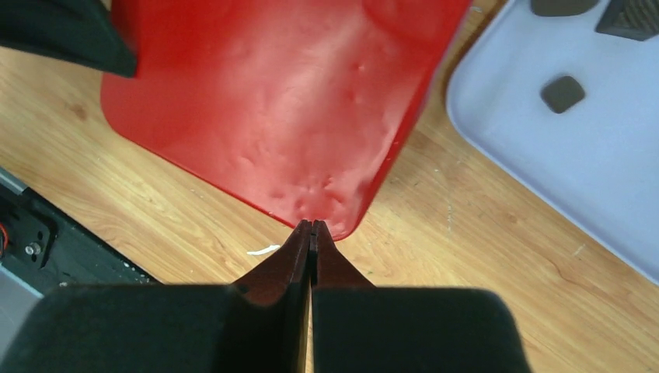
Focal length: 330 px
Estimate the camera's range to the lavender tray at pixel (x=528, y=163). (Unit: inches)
~8.7 in
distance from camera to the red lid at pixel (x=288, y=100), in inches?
~7.1 in
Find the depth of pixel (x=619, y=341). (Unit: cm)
~24.8 cm
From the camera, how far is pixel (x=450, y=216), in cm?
~24.9 cm
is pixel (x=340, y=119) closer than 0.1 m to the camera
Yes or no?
no
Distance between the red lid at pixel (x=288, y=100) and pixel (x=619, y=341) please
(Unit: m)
~0.297 m
